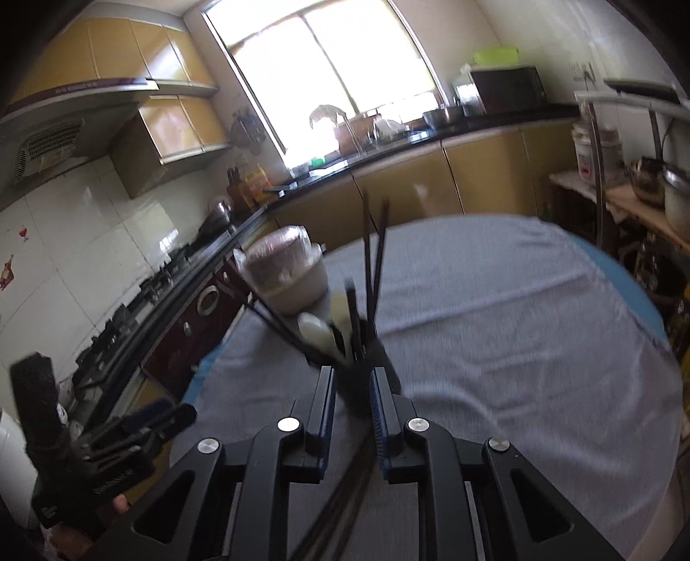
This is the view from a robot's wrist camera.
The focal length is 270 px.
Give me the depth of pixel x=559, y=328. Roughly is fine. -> around 259 mm
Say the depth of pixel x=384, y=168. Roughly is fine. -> around 1029 mm
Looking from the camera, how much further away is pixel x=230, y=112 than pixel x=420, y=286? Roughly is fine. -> around 833 mm
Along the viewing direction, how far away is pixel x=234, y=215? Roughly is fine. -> around 1516 mm
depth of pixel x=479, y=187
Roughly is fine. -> around 1021 mm
